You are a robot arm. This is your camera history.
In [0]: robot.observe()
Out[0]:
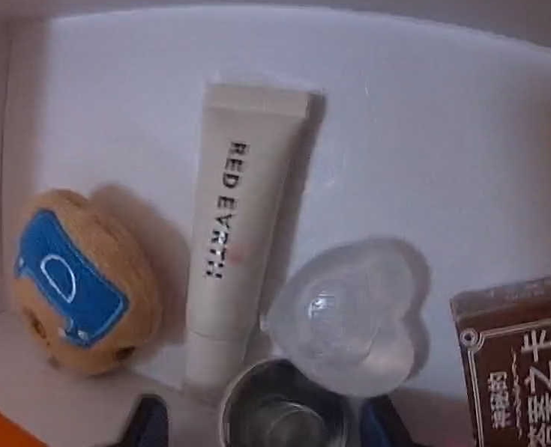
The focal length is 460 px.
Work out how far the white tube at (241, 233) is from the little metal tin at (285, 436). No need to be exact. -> About 5 centimeters
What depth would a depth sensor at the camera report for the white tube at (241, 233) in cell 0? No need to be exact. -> About 12 centimeters
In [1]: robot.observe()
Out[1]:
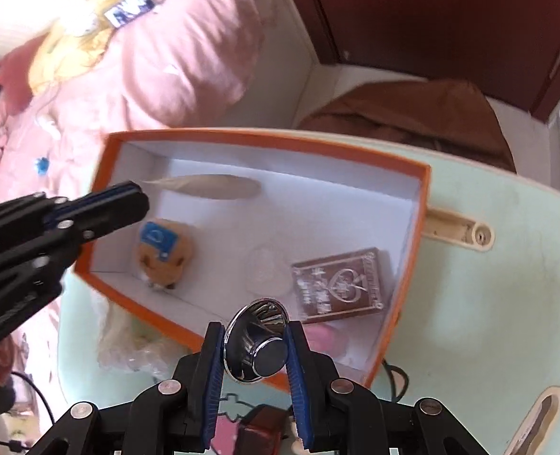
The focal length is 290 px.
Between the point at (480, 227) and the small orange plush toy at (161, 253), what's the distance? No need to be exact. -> About 24 centimeters
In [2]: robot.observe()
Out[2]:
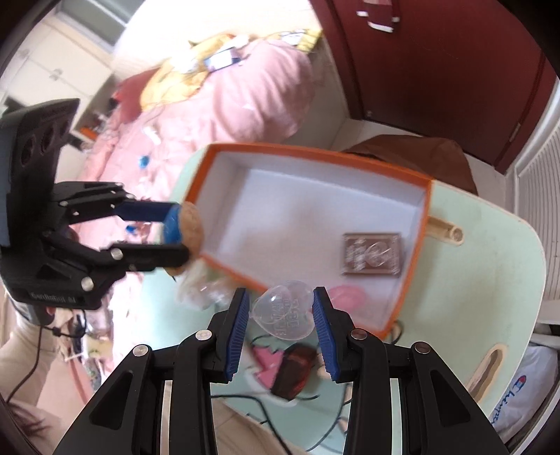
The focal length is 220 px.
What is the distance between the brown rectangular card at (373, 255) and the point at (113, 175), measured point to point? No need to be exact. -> About 118 centimeters
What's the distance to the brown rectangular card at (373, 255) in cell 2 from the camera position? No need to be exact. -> About 18 centimeters
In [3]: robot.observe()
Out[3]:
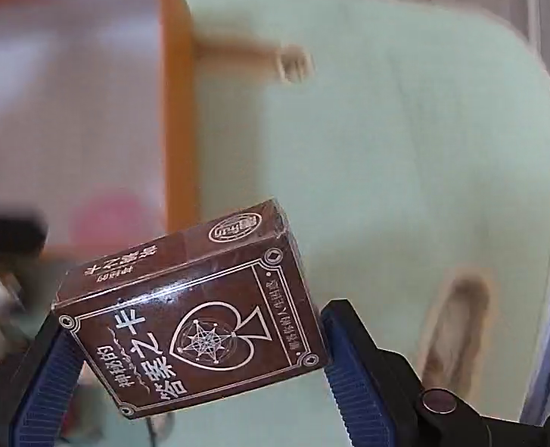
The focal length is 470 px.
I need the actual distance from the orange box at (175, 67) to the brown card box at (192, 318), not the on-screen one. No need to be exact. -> About 13 centimeters
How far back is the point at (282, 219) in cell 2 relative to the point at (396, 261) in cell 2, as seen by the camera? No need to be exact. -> About 8 centimeters
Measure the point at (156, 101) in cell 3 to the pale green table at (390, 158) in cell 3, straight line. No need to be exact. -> About 13 centimeters
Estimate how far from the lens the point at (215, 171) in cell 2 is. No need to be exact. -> About 25 centimeters
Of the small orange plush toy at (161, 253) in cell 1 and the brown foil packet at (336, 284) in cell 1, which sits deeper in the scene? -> The small orange plush toy
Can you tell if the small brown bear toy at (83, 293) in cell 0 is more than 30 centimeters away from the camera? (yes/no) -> No
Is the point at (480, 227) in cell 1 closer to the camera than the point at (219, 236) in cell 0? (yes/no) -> No
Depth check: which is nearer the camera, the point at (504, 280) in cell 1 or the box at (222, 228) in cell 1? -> The point at (504, 280) in cell 1
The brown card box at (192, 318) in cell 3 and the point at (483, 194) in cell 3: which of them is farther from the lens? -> The point at (483, 194) in cell 3
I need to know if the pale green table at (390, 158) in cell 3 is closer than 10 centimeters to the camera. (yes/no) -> No
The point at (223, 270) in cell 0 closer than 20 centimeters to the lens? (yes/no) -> Yes
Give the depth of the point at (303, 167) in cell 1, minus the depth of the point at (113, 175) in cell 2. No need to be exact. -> -63 centimeters
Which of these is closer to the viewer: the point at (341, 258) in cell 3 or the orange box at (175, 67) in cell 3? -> The orange box at (175, 67) in cell 3
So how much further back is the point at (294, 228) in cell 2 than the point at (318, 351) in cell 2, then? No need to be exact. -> About 4 centimeters
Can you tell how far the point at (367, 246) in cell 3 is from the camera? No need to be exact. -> About 24 centimeters
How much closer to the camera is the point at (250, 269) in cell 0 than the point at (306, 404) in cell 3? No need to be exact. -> 12 centimeters
